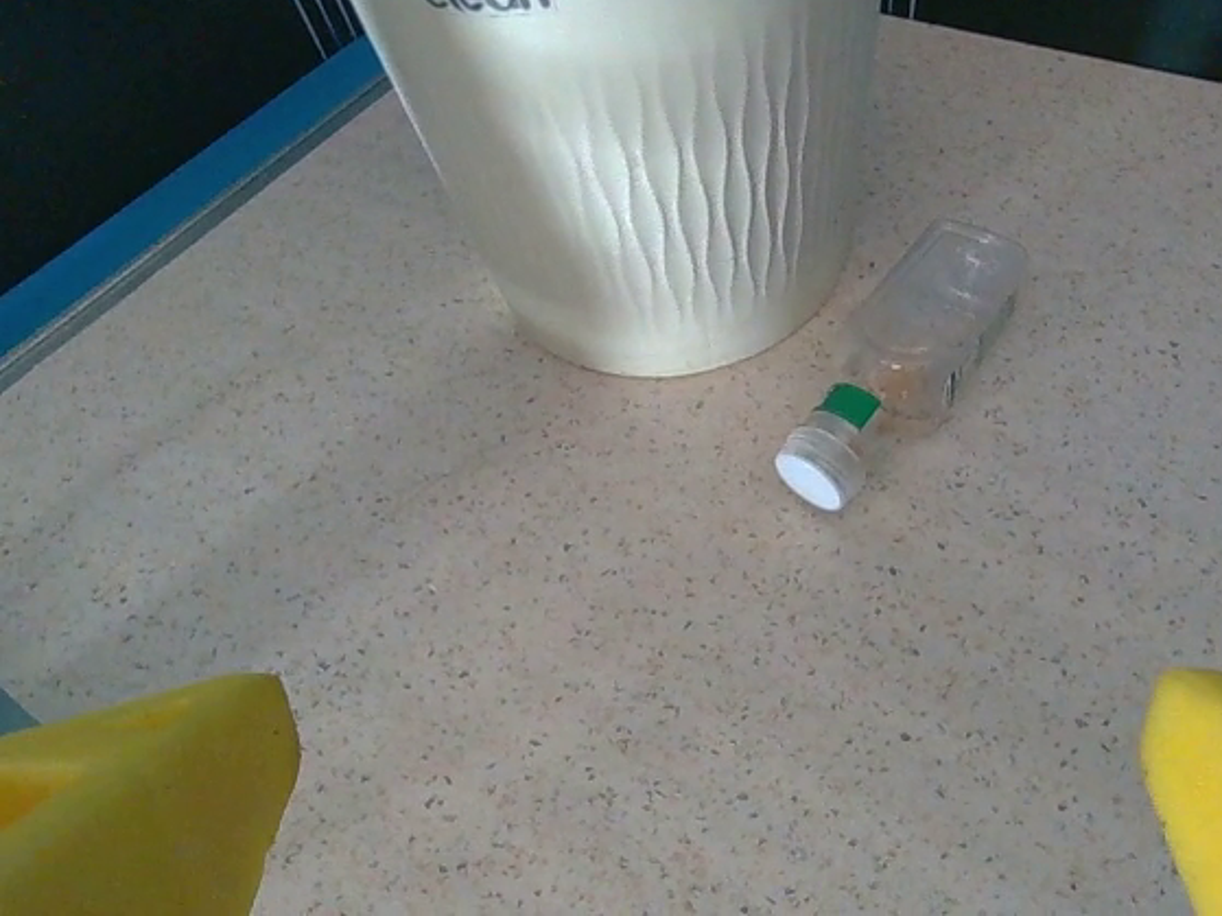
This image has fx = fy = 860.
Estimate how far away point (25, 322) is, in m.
0.598
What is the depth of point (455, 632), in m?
0.394
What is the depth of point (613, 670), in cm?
37.7
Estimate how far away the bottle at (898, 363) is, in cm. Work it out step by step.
Physical span ≈ 6.8 cm
Edges: (849, 331), (954, 399)
Span in pixels = √((954 − 849)² + (399 − 331)²) = 125 px
Distance from the camera = focal length × physical span / span in pixels = 860 × 6.8 / 125 = 46.8 cm
